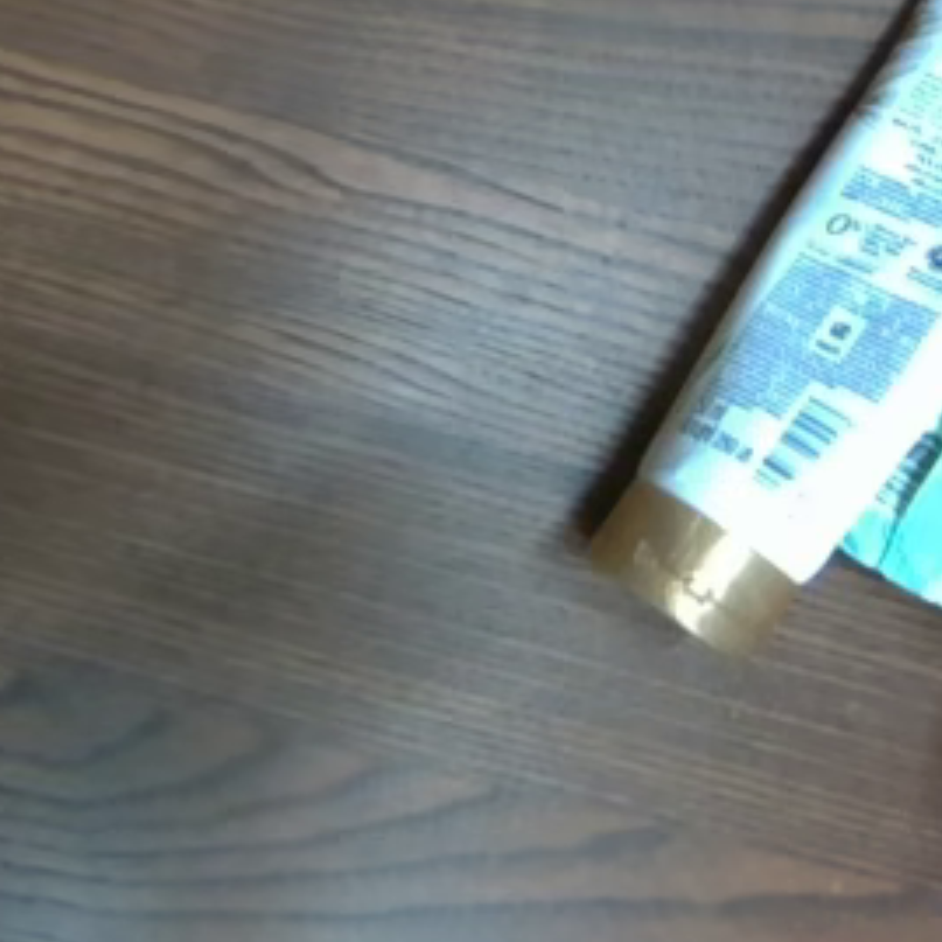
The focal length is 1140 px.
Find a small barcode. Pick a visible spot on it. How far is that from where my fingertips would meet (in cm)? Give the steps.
Where the fingertips would meet: at (332, 749), depth ≈ 9.5 cm
Small barcode: at (810, 432), depth ≈ 27.1 cm
Ahead = object depth − fingertip depth = 27.1 − 9.5 = 17.6 cm
Right of the fingertips ≈ 11.2 cm
Down from the fingertips ≈ -1.3 cm
Total distance = √(ahead² + right² + down²) = √(17.6² + 11.2² + (-1.3)²) = 20.9 cm
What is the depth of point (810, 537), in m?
0.267
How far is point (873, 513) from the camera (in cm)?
29.7
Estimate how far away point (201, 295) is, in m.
0.311
